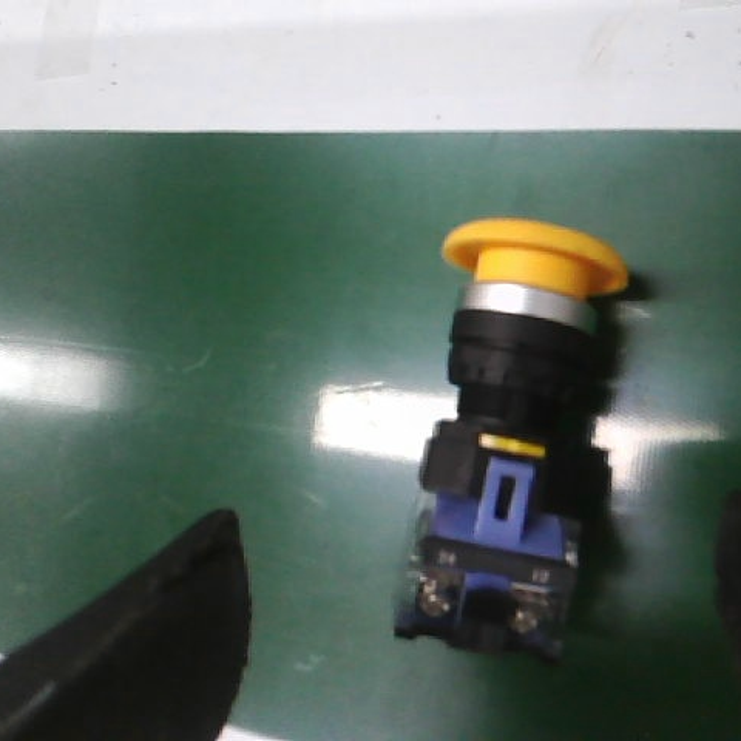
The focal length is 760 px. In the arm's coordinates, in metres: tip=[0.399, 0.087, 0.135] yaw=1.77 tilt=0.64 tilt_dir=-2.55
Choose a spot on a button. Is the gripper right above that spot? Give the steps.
Button: at (517, 448)
Going straight down, the gripper lands at: (525, 555)
Gap right in the picture ≈ -0.001 m
Gap up in the picture ≈ 0.020 m
Picture right, in the arm's axes = (cos(yaw), sin(yaw)) = (cos(1.77), sin(1.77)) = (-0.198, 0.980)
Picture up, in the arm's axes = (-sin(yaw), cos(yaw)) = (-0.980, -0.198)
Move = gap right × picture right + gap up × picture up = -0.001 × (-0.198, 0.980) + 0.020 × (-0.980, -0.198) = (-0.019, -0.005) m
New position = tip + move = (0.399, 0.087) + (-0.019, -0.005) = (0.380, 0.082) m
Distance to move = √((-0.019)² + (-0.005)²) = 0.01965 m
Lined up (within 0.02 m)? 0.01965 < 0.02, so yes
